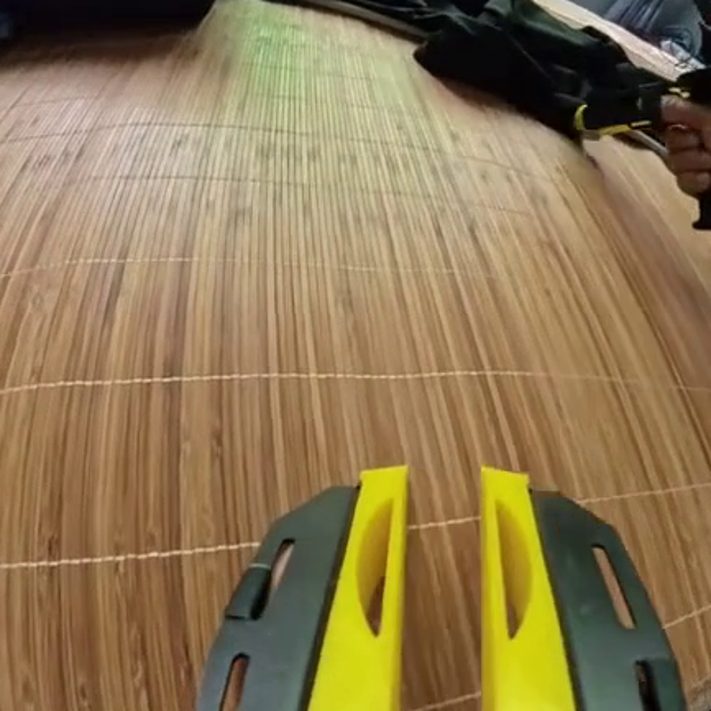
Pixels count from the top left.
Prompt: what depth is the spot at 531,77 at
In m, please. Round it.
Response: 0.46 m

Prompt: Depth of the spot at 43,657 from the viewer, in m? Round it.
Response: 0.12 m

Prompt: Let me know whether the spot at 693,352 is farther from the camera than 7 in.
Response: Yes

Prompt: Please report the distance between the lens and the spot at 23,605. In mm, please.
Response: 130 mm

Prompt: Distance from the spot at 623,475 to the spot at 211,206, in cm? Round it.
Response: 28 cm

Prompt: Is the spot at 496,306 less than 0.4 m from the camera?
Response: Yes

